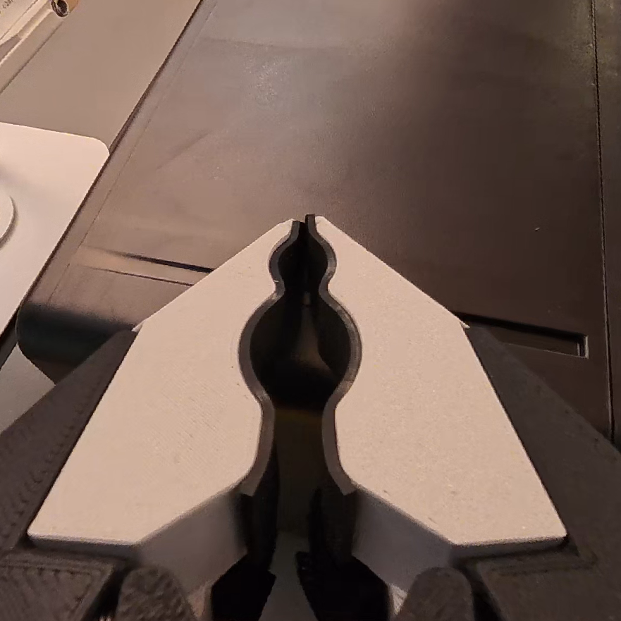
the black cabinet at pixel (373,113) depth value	18 centimetres
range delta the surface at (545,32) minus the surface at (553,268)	5 centimetres
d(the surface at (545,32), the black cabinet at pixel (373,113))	7 centimetres
